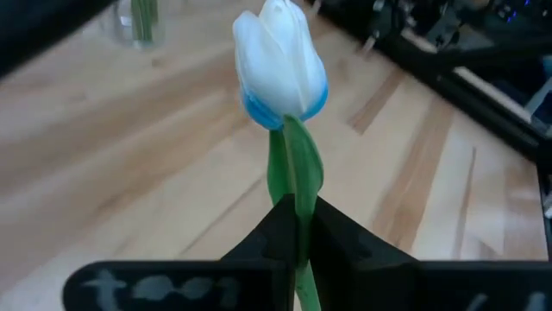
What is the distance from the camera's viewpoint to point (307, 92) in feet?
0.295

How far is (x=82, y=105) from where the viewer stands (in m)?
0.209

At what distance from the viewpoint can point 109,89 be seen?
22.7cm

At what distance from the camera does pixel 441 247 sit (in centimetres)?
24.9

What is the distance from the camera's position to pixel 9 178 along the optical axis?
0.162m

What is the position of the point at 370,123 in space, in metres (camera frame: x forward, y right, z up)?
(0.332, 0.110, 0.042)

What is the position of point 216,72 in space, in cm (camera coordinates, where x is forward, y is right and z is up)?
(28.9, -6.4, 8.9)

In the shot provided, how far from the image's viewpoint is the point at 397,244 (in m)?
0.234

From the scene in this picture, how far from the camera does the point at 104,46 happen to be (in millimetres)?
255

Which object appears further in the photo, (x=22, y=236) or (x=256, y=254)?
(x=22, y=236)

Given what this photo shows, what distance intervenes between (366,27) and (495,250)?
0.362m

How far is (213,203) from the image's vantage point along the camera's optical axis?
198 mm

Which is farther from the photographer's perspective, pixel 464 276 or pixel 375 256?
pixel 375 256

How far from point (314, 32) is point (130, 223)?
1.248 ft

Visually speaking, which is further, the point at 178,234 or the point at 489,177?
the point at 489,177

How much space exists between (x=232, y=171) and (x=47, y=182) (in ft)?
0.384

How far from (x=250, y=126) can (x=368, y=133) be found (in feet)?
0.467
